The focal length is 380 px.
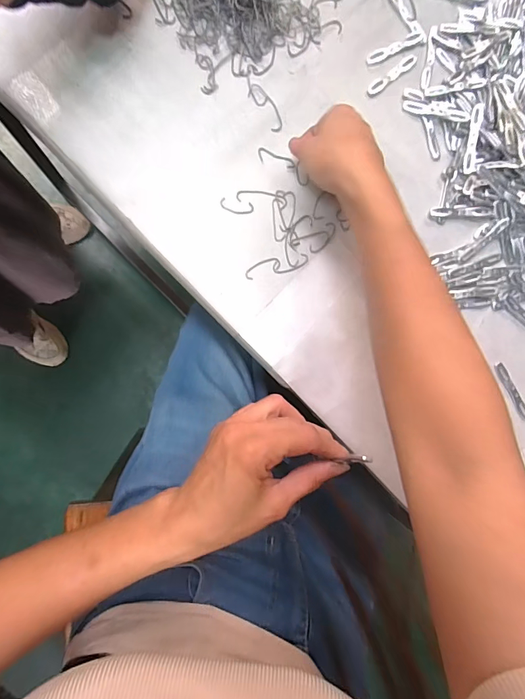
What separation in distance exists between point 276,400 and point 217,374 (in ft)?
0.71

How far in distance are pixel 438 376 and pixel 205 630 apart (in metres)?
0.28

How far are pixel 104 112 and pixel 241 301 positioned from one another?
0.22 m

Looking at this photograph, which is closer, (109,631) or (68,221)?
(109,631)

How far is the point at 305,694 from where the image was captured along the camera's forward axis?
20.4 cm

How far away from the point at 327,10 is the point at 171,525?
0.50m

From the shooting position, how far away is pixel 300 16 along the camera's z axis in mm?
389

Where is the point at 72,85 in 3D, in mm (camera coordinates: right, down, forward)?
(-175, -244, 354)

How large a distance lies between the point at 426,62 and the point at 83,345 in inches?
39.72

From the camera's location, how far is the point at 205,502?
0.24 metres

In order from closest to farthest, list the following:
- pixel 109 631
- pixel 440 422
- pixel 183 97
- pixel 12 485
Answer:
pixel 440 422
pixel 109 631
pixel 183 97
pixel 12 485

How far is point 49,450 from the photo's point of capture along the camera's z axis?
1071 mm

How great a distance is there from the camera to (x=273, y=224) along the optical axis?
381mm

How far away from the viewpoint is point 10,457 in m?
1.05

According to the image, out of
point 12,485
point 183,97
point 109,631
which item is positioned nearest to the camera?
point 109,631

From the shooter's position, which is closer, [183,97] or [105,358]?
[183,97]

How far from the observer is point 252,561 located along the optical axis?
0.38m

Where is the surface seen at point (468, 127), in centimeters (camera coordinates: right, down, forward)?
(21.4, -23.1, 40.1)

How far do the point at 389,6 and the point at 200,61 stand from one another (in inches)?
8.24

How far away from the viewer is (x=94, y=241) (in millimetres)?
1126

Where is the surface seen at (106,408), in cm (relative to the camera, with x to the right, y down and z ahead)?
(-45.9, 17.4, 113.6)

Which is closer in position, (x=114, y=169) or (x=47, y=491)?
(x=114, y=169)

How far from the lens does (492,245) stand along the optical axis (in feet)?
1.34
